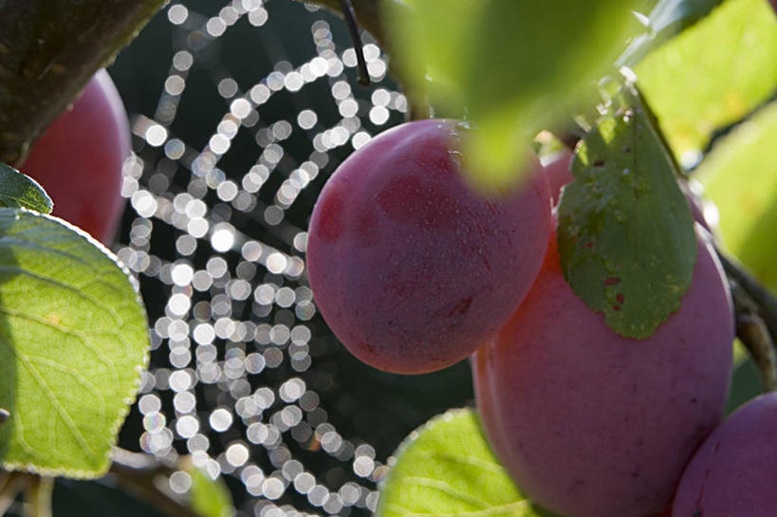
the green leaf near (626, 225) len:
4 centimeters.
true width of the plum near (421, 250):
4 centimeters.
width (the green leaf near (626, 225)):
2 centimeters.
